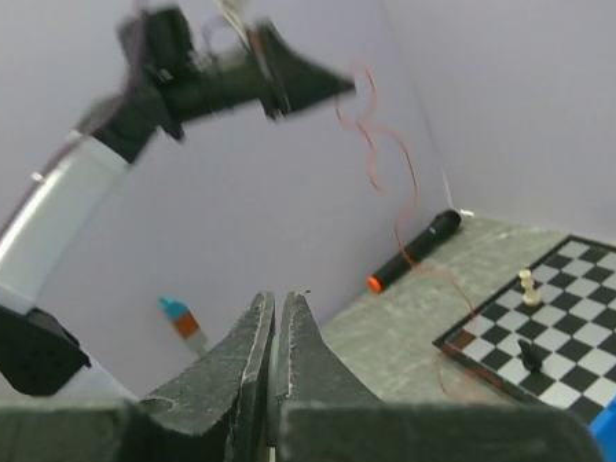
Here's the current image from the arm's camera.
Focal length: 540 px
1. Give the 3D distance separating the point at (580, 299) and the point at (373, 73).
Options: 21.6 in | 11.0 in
21.6 in
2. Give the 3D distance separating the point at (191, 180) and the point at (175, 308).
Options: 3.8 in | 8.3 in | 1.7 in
8.3 in
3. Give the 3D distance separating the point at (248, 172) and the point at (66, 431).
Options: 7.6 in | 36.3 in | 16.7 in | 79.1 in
36.3 in
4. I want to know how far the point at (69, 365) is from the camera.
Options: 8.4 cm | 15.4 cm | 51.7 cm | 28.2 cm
51.7 cm
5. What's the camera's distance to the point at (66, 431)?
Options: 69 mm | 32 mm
32 mm
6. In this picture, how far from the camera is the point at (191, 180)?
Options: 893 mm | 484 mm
893 mm
